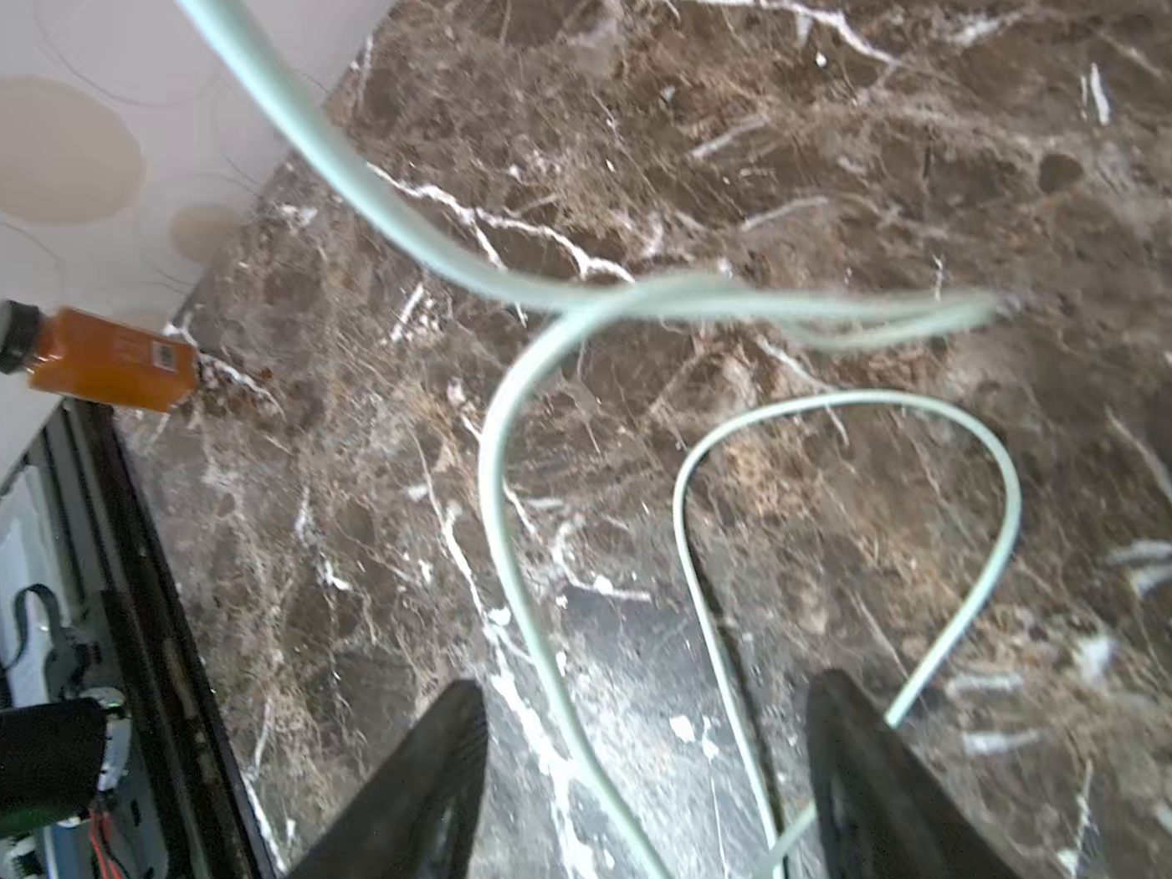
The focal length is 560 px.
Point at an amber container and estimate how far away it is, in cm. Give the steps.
Location: (82, 355)
Edge pixels: (80, 397), (95, 316)
Apparent span = sqrt((95 - 80)^2 + (397 - 316)^2) = 82 px
Physical span ≈ 5.2 cm
Distance from the camera = focal length * physical span / apparent span = 560 * 5.2 / 82 = 35.5 cm
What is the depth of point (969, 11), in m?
0.26
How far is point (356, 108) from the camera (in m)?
0.44
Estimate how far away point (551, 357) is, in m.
0.30
